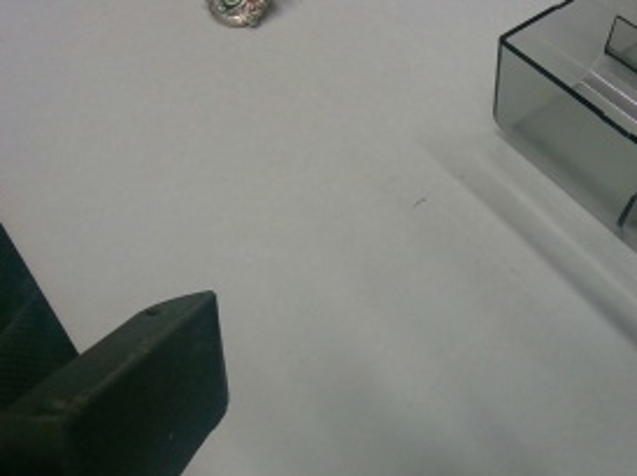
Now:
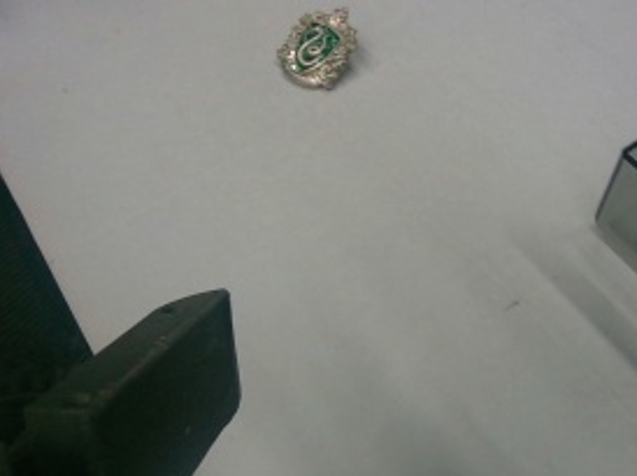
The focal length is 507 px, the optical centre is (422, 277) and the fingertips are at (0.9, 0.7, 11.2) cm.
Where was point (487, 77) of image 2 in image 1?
[403, 8]
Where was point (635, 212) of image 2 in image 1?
[541, 115]
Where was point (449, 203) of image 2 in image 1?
[365, 118]
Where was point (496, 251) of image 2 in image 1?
[406, 156]
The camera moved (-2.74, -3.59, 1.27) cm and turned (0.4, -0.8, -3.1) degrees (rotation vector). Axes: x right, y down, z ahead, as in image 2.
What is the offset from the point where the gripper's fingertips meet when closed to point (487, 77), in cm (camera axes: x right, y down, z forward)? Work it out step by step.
In image 1: (403, 8)
Lens distortion: small
Corrected for the turn = (403, 8) rotated by (-0.4, 0.8, 3.1) degrees = (425, 12)
Parallax in y = 12 - 77 = -65 px
Pixels from centre = 12 - 277 = -265 px
Depth = (focal length * move down - pixels from centre * move ahead) / parallax = (507 * (-3.59) - (-265) * 1.27) / (-65) = (-1820.13 - (-336.55)) / (-65) = -1483.58 / (-65) = 22.8 cm
Right of the camera = (x - centre x) * depth / focal length = (487 - 422) * 22.8 / 507 = 2.9 cm
Down from the camera = (y - centre y) * depth / focal length = (77 - 277) * 22.8 / 507 = -9.0 cm
Offset = (right, down, depth) - fingertips = (2.9, -9.0, 22.8) - (0.9, 0.7, 11.2) = (2.0, -9.7, 11.6) cm
Between the fingers? no
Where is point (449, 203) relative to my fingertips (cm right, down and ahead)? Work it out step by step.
In image 1: (365, 118)
Lens distortion: small
Corrected for the turn = (365, 118) rotated by (-0.4, 0.8, 3.1) degrees = (381, 119)
Parallax in y = 119 - 203 = -84 px
Pixels from centre = 119 - 277 = -158 px
Depth = (focal length * move down - pixels from centre * move ahead) / parallax = (507 * (-3.59) - (-158) * 1.27) / (-84) = (-1820.13 - (-200.66)) / (-84) = -1619.47 / (-84) = 19.3 cm
Right of the camera = (x - centre x) * depth / focal length = (449 - 422) * 19.3 / 507 = 1.0 cm
Down from the camera = (y - centre y) * depth / focal length = (203 - 277) * 19.3 / 507 = -2.8 cm
Offset = (right, down, depth) - fingertips = (1.0, -2.8, 19.3) - (0.9, 0.7, 11.2) = (0.1, -3.5, 8.1) cm
Between the fingers? no
